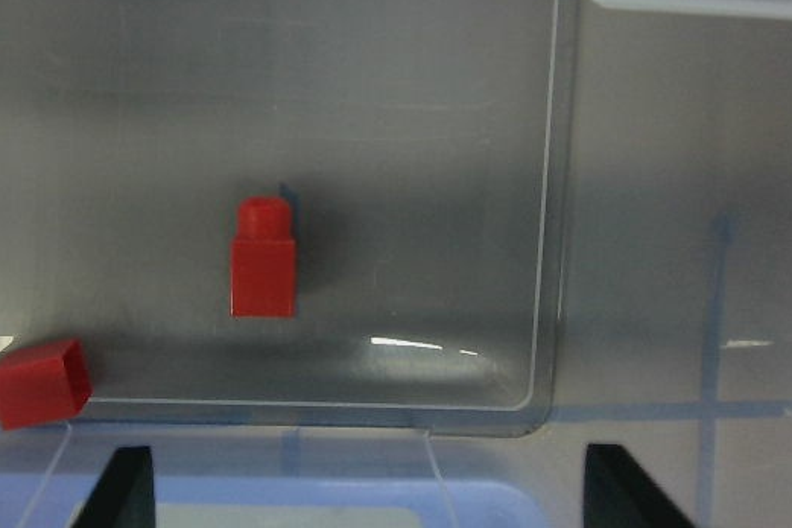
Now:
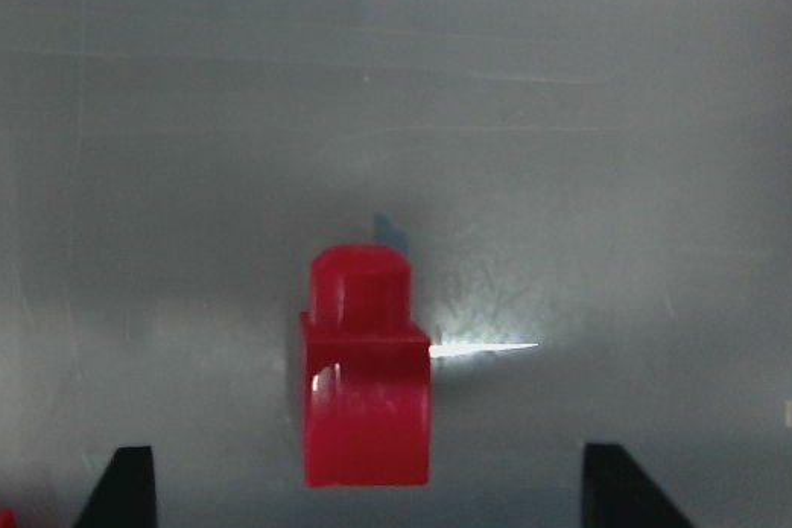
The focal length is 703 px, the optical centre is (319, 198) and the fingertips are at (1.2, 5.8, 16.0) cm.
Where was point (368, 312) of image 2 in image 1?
[266, 229]
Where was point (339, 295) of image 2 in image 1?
[252, 221]
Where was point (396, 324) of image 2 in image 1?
[281, 235]
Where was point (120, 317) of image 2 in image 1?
[138, 235]
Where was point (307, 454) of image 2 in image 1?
[232, 299]
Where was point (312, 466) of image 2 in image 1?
[234, 305]
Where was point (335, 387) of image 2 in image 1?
[246, 265]
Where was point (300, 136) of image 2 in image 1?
[237, 139]
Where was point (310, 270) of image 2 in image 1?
[238, 209]
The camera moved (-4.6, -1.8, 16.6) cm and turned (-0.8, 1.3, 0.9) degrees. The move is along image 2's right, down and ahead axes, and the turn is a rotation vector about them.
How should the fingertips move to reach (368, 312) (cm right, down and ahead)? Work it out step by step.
Same point in image 1: (266, 229)
Lens distortion: small
Without the rotation = (266, 229) rotated by (0.8, -1.3, -0.9) degrees = (250, 220)
Disparity in x = 250 - 368 = -118 px
Pixels from centre = 250 - 319 = -69 px
Depth = (focal length × move right - pixels from centre × move ahead) / disparity = (703 × (-4.6) - (-69) × 16.6) / (-118) = (-3233.8 - (-1145.4)) / (-118) = -2088.4 / (-118) = 17.7 cm
Right of the camera = (x - centre x) × depth / focal length = (368 - 319) × 17.7 / 703 = 1.2 cm
Down from the camera = (y - centre y) × depth / focal length = (312 - 198) × 17.7 / 703 = 2.9 cm
From the fingertips = (right, down, depth) - fingertips = (1.2, 2.9, 17.7) - (1.2, 5.8, 16.0) = (0.0, -2.9, 1.7) cm
Between the fingers? no
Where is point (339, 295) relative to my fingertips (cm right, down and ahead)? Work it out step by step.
Same point in image 1: (252, 221)
Lens distortion: small
Without the rotation = (252, 221) rotated by (0.8, -1.3, -0.9) degrees = (236, 212)
Disparity in x = 236 - 339 = -103 px
Pixels from centre = 236 - 319 = -83 px
Depth = (focal length × move right - pixels from centre × move ahead) / disparity = (703 × (-4.6) - (-83) × 16.6) / (-103) = (-3233.8 - (-1377.8)) / (-103) = -1856 / (-103) = 18.0 cm
Right of the camera = (x - centre x) × depth / focal length = (339 - 319) × 18.0 / 703 = 0.5 cm
Down from the camera = (y - centre y) × depth / focal length = (295 - 198) × 18.0 / 703 = 2.5 cm
From the fingertips = (right, down, depth) - fingertips = (0.5, 2.5, 18.0) - (1.2, 5.8, 16.0) = (-0.7, -3.3, 2.0) cm
Between the fingers? no
